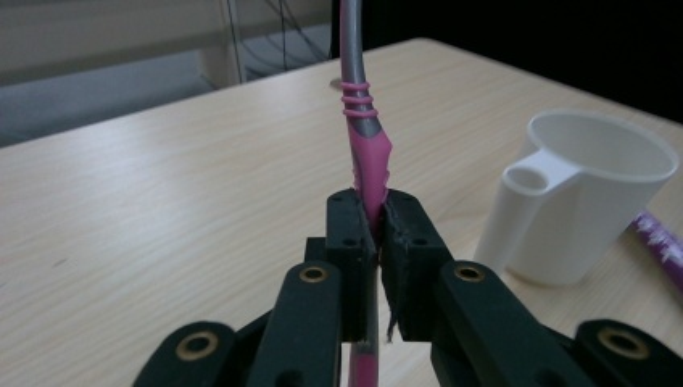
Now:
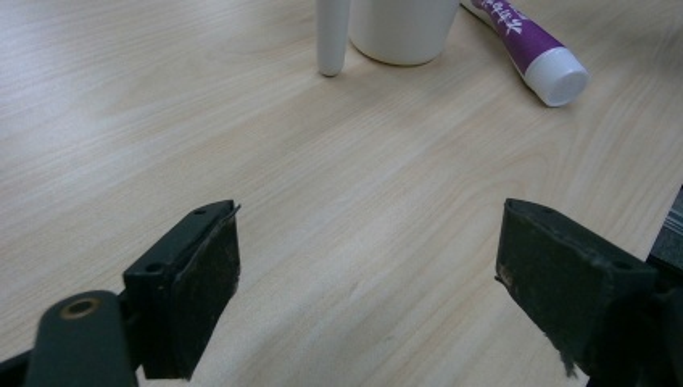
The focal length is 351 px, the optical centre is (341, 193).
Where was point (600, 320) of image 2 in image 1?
on the gripper
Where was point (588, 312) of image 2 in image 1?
on the gripper
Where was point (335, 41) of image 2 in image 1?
hidden
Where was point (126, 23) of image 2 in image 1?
[280, 225]
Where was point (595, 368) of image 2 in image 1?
on the gripper
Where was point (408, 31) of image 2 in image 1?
[560, 264]
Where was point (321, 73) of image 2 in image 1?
hidden
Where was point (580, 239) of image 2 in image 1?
on the gripper
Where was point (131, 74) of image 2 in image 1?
hidden
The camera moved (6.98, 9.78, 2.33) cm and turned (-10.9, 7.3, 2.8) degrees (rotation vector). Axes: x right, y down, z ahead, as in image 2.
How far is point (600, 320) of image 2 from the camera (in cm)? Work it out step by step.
In image 1: it moves with the camera, so can't triangulate
Estimated depth ≈ 6.3 cm
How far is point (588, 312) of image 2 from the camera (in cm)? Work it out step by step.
In image 1: it moves with the camera, so can't triangulate
Estimated depth ≈ 6.5 cm
